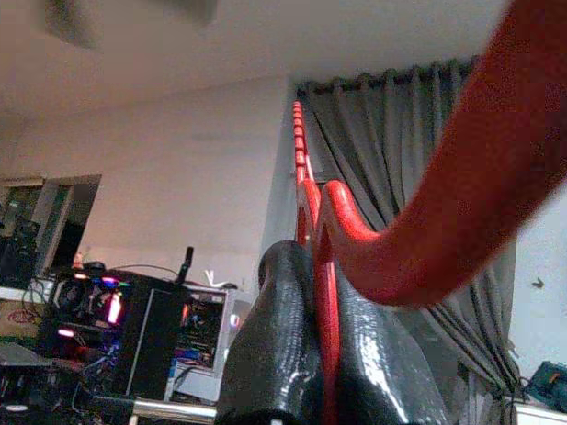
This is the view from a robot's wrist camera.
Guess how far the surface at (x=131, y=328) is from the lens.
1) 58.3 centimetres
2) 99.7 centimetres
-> 2
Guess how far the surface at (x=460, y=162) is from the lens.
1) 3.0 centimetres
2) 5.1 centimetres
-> 2
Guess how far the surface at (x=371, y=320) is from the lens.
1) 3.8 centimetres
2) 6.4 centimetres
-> 2
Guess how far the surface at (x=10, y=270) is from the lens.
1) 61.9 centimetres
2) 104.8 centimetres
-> 2
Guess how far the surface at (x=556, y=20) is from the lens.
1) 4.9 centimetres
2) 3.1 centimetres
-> 1
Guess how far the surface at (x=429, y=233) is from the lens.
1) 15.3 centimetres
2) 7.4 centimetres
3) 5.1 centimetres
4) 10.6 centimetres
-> 3
